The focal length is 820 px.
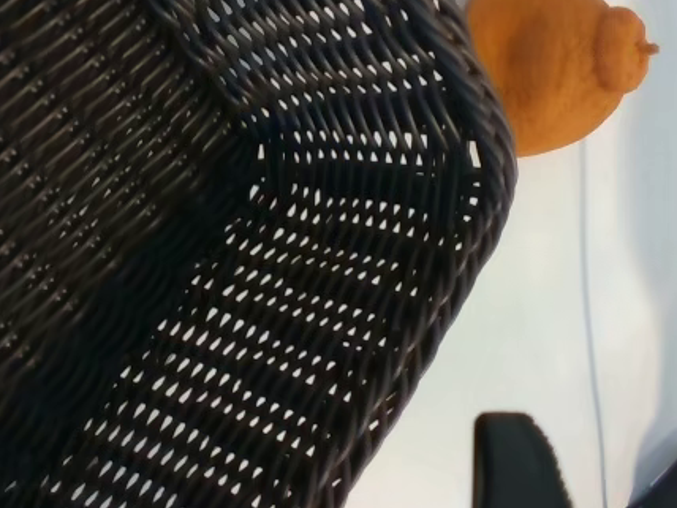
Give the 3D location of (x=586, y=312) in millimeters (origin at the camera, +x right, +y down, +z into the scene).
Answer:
(178, 42, 606)

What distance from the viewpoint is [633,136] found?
2.032ft

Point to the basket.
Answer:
(475, 136)

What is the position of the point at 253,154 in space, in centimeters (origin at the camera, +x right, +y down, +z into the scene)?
(-3.6, -4.3, 34.7)

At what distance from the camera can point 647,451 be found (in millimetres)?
743

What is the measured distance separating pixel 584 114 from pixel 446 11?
195 mm

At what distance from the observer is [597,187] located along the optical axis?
588 millimetres

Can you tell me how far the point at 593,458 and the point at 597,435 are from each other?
0.018 meters

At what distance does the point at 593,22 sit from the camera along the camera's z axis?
1.353 ft

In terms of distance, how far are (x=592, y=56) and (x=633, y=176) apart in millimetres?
241

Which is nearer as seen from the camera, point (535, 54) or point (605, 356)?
point (535, 54)

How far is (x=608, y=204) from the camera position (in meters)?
0.605

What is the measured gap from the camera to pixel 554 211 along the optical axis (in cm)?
54.7

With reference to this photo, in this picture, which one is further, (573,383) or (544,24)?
(573,383)

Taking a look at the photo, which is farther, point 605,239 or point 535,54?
point 605,239

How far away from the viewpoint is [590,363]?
2.053 feet

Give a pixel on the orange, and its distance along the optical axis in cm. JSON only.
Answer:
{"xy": [554, 56], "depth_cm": 41.1}

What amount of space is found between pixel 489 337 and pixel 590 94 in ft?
0.540

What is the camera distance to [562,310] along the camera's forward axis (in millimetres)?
577
